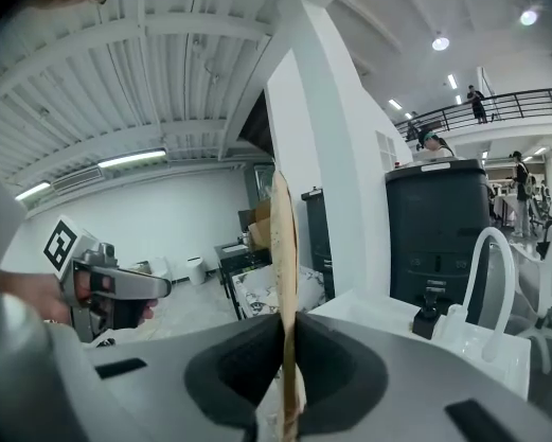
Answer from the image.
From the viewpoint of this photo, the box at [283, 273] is 0.10m away.
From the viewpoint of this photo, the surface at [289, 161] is 1.55m away.
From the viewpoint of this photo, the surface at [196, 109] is 2.03m away.
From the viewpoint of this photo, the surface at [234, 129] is 2.42m away.
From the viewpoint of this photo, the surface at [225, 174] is 3.84m away.
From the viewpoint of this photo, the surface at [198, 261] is 3.33m away.
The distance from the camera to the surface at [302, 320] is 0.09m.
